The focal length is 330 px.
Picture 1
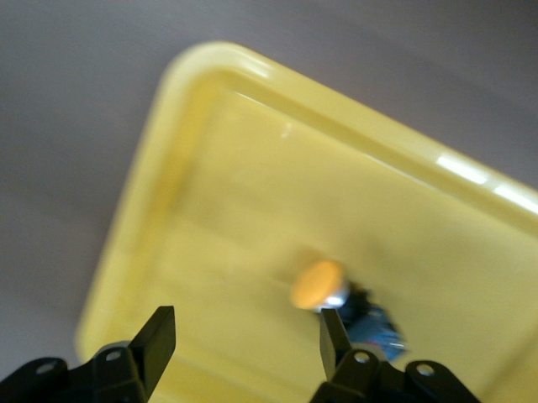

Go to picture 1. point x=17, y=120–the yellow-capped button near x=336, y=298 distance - 25.5 cm
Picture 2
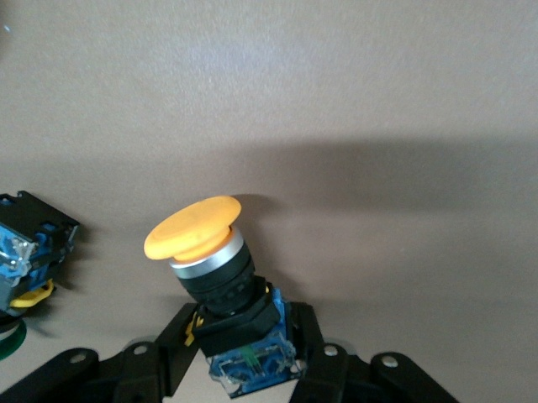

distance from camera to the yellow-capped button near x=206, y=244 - 11.7 cm
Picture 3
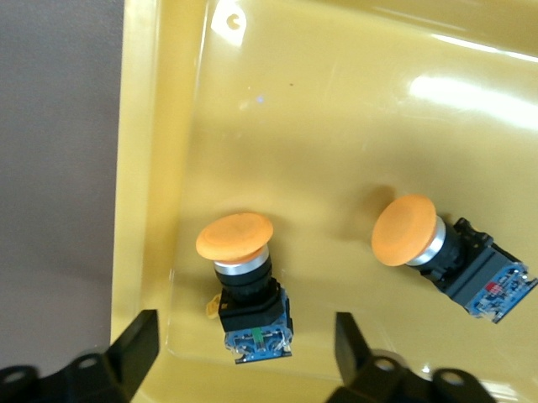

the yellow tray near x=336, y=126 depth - 16.6 cm
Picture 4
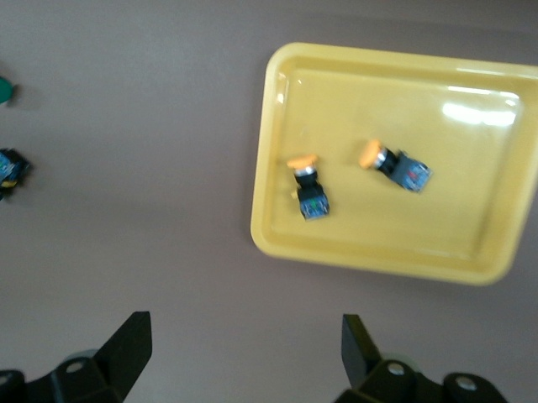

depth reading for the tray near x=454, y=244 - 43.7 cm
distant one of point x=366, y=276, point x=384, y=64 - point x=366, y=276
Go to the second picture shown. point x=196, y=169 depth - 14.5 cm
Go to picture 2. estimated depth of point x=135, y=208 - 15.3 cm
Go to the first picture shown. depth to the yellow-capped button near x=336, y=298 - 21.2 cm
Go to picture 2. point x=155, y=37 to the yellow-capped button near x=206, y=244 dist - 8.7 cm
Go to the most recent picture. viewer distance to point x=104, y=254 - 49.2 cm
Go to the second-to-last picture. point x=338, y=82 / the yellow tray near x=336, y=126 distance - 2.1 cm
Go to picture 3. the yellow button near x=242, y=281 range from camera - 16.0 cm
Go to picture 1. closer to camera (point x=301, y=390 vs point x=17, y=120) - point x=17, y=120
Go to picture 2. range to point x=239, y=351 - 12.5 cm
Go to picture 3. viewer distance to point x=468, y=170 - 17.6 cm
